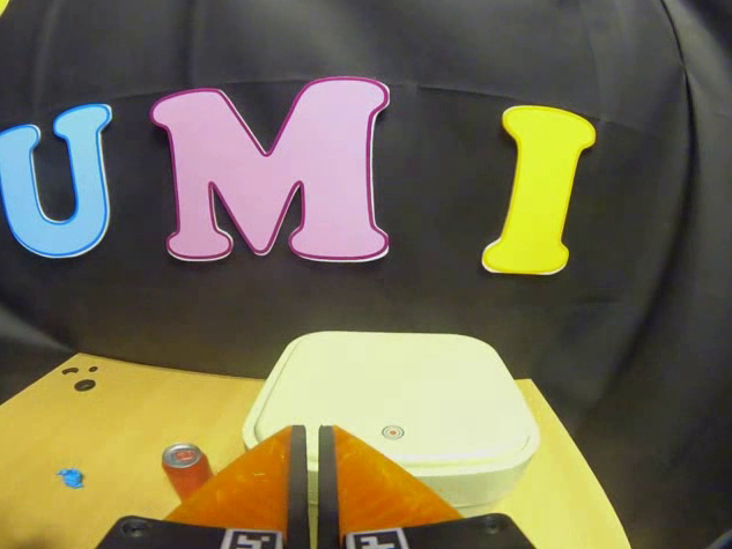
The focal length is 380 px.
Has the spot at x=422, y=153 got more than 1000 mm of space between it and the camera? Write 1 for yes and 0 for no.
0
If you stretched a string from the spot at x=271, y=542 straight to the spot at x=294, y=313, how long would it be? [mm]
around 570 mm
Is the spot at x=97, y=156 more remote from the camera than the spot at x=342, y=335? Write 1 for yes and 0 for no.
1
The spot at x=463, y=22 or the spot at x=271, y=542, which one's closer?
the spot at x=271, y=542
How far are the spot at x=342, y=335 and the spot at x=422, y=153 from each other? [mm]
around 306 mm
